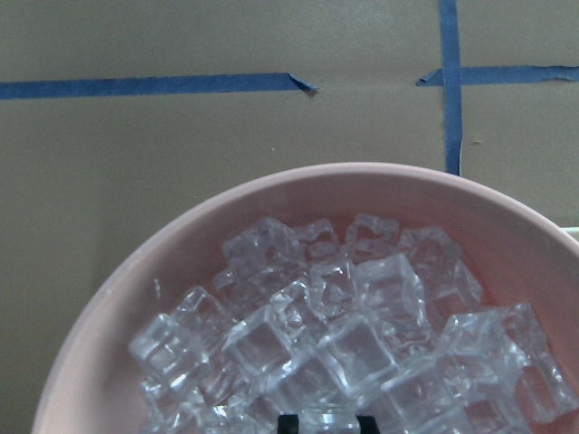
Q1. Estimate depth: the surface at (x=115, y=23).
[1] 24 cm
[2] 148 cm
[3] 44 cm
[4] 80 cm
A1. 1

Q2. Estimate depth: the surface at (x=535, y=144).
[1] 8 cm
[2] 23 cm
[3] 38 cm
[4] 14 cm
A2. 2

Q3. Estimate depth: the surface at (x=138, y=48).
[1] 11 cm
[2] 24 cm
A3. 2

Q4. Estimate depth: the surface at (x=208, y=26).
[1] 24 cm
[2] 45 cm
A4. 1

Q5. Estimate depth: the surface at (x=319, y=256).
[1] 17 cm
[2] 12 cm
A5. 1

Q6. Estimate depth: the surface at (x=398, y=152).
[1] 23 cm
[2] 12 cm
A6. 1

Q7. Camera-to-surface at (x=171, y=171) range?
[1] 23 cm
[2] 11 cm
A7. 1

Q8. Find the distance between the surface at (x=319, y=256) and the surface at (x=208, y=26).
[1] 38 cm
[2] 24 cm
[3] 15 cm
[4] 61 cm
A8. 3

